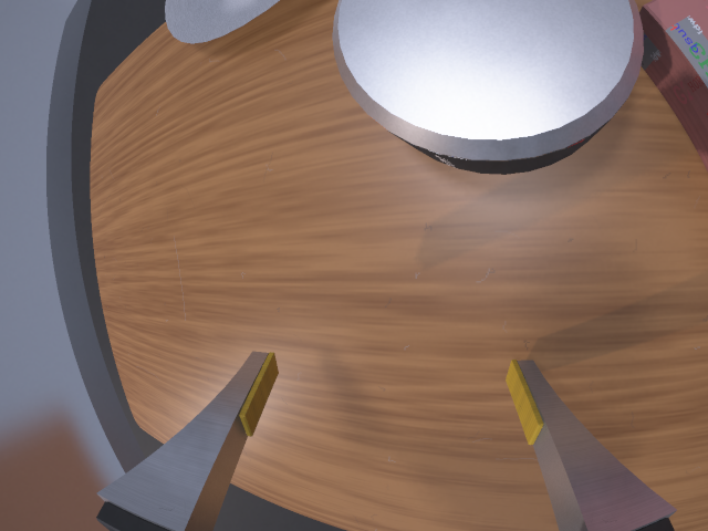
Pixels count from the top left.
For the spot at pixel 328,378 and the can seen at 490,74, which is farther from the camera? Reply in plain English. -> The spot at pixel 328,378 is deeper.
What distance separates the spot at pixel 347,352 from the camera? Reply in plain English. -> It's roughly 130 millimetres from the lens.
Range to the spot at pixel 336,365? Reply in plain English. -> I'd estimate 133 millimetres.
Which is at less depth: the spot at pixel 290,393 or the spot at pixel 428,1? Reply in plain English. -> Pretty sure it's the spot at pixel 428,1.
